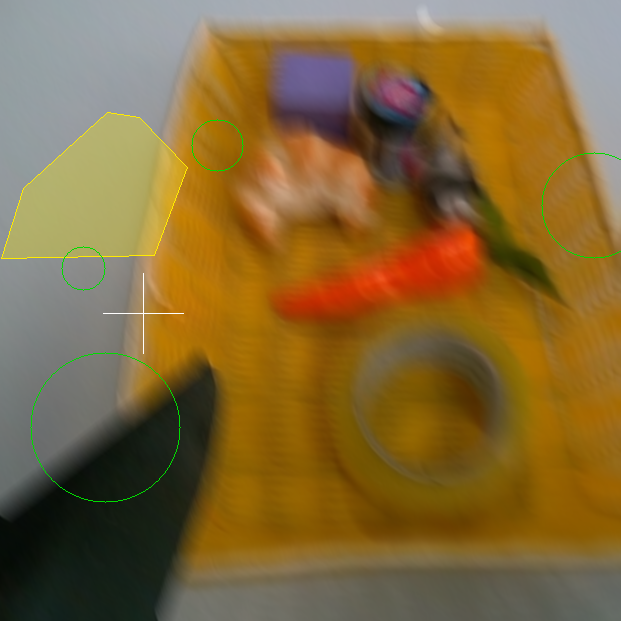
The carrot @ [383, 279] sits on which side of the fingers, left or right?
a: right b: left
b
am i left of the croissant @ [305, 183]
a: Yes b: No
b
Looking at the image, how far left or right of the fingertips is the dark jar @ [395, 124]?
left: 0.014 meters
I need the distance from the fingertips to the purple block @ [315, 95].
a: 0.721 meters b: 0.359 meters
b
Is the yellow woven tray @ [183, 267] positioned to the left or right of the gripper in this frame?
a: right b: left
b
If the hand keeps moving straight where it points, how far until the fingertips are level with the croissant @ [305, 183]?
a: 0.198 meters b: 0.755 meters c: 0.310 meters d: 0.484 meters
c
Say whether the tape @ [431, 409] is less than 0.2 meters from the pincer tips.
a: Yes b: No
b
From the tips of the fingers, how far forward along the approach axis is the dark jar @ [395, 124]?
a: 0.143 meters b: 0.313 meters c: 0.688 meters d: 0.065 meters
b
